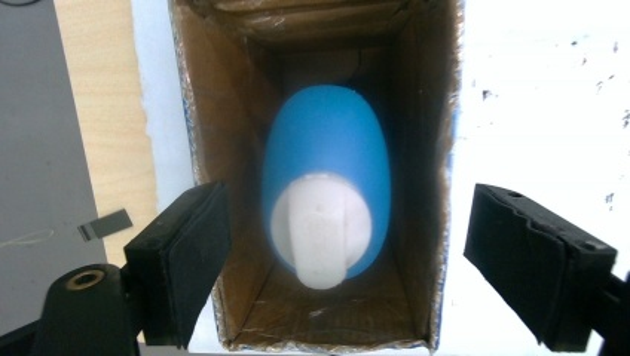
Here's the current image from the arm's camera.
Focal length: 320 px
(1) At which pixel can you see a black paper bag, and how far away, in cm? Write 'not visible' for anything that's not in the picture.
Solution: not visible
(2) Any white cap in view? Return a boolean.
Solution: True
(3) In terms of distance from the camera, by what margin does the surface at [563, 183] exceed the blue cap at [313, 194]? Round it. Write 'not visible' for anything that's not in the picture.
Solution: not visible
